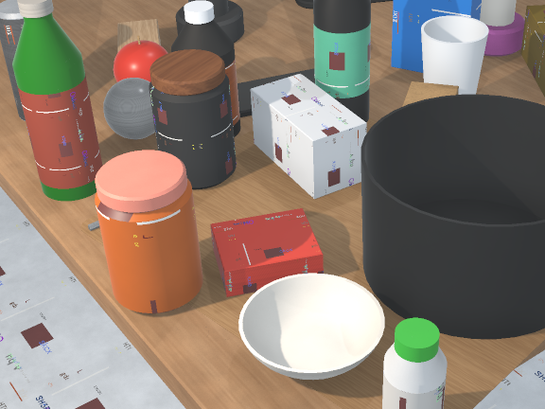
From the camera, how far is the point at (6,83)? [m] Round it. Leave out the unit.
1.13

Find the distance between the point at (23,58) and the camera. [m] Round it. Leave out the unit.
0.84

Is the point at (452,187) more than 0.6m from where the picture was taken? Return a boolean.
True

